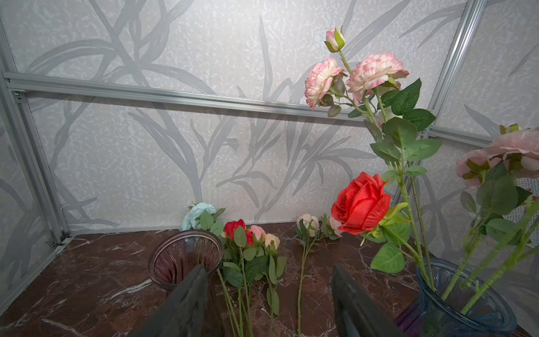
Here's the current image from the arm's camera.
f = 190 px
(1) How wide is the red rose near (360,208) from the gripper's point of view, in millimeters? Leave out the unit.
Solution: 70
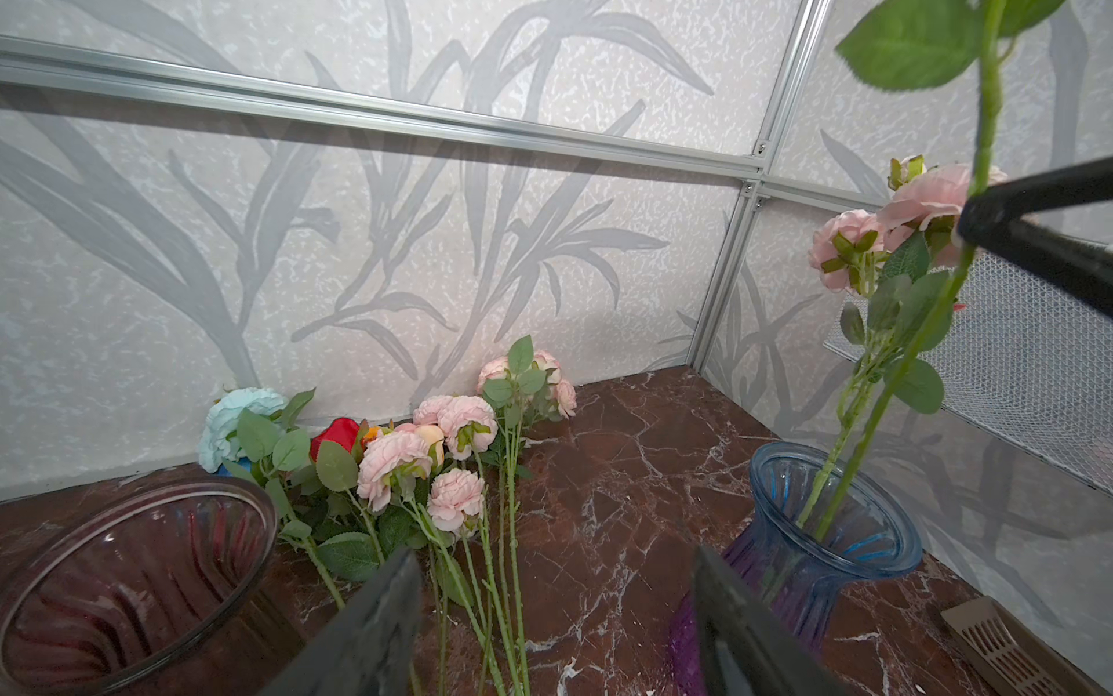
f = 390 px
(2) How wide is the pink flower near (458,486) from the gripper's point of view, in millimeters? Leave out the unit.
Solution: 56
